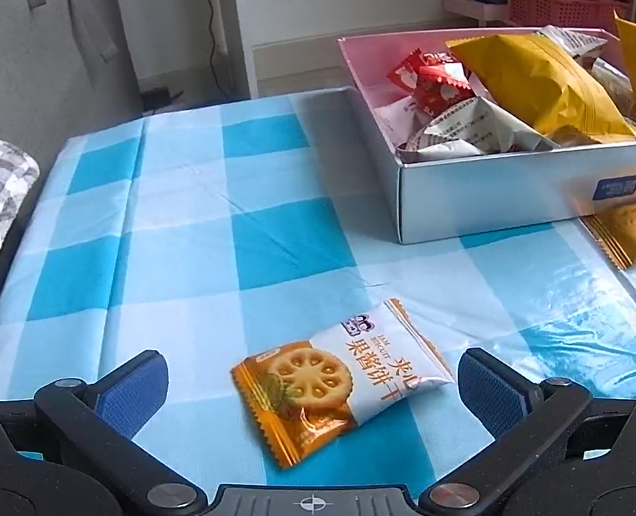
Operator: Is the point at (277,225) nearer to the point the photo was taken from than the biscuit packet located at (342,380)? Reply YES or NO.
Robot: NO
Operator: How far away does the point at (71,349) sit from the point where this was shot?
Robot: 19.3 centimetres
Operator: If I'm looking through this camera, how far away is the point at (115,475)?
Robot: 6.5 centimetres
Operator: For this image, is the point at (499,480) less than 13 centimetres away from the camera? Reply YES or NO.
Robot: YES
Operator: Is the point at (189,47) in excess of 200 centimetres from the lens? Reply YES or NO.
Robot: NO
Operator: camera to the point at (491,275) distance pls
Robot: 21.7 centimetres
